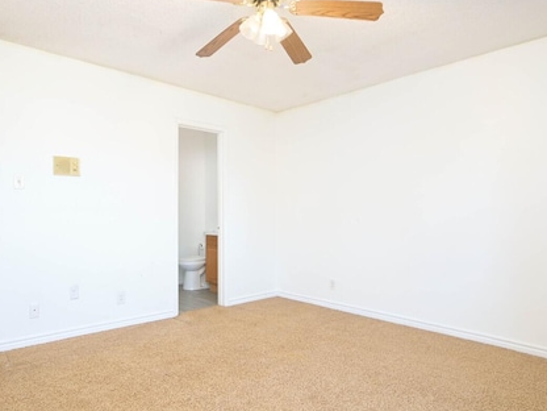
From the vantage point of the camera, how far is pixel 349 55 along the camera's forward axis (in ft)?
10.3

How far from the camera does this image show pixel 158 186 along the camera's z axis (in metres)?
3.57

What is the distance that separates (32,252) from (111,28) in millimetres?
1813

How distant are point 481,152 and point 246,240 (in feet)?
8.20

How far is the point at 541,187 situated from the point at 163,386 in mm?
3001

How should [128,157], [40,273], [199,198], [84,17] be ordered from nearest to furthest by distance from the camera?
[84,17]
[40,273]
[128,157]
[199,198]

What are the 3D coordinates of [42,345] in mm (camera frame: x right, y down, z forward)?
(-1826, 1106, 2734)

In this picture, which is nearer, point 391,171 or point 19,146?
point 19,146

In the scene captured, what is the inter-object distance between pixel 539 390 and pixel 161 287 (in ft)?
9.72

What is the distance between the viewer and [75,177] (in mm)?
3006

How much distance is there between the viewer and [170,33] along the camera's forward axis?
262cm

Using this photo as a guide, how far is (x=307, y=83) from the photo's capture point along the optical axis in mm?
3772

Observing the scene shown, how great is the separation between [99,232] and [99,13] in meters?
1.75

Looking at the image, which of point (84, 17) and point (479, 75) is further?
point (479, 75)

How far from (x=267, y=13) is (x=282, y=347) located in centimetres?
232

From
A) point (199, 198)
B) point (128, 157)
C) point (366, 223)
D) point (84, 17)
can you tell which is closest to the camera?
point (84, 17)

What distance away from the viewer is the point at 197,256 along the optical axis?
547 centimetres

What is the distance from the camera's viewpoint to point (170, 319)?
356 centimetres

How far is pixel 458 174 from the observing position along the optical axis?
336 centimetres

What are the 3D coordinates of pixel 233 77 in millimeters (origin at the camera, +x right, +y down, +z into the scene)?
(-398, -1220, 3519)

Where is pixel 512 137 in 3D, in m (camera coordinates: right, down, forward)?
(1.83, -0.52, 3.09)

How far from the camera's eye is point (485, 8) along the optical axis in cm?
250

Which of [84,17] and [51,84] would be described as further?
[51,84]
